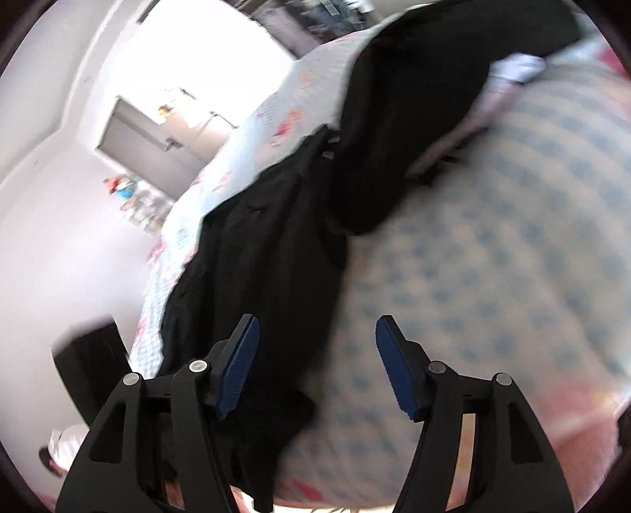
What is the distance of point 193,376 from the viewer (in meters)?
0.065

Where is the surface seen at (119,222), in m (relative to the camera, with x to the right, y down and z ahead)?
(-2.337, -0.458, 2.205)

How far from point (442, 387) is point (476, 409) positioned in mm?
17

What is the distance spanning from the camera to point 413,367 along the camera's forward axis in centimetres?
6.9

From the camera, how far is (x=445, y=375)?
0.201ft

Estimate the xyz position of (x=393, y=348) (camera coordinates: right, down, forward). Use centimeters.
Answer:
(3.0, 3.3, 8.5)

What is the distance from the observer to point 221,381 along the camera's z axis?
66 mm

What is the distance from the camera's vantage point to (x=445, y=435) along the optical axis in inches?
1.59

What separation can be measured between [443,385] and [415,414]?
12mm

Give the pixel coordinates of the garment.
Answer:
[268,257]

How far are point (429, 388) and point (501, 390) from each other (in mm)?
24

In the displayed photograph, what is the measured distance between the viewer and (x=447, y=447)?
0.036 m

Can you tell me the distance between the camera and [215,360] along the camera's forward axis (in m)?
0.077

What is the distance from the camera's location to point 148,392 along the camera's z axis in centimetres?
5.7

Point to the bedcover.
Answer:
(492, 257)
